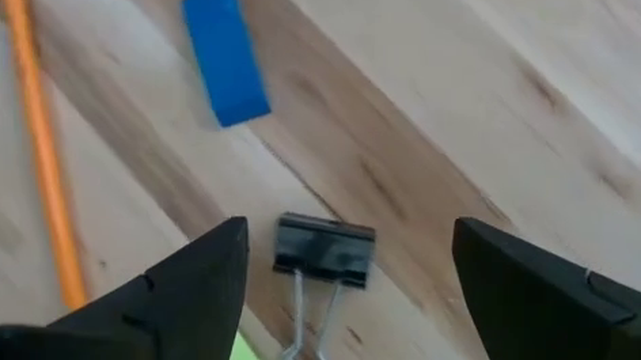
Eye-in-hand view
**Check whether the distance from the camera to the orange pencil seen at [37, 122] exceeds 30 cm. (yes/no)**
no

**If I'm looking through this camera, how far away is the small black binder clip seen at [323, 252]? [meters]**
That's 0.148 m.

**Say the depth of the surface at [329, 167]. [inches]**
Around 6.2 in.

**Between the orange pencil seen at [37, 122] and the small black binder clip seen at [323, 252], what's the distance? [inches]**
Roughly 4.7 in in a straight line.

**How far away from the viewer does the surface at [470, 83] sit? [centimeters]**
It's about 15.5 cm away.

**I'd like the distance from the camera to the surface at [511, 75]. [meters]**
Its depth is about 0.154 m.

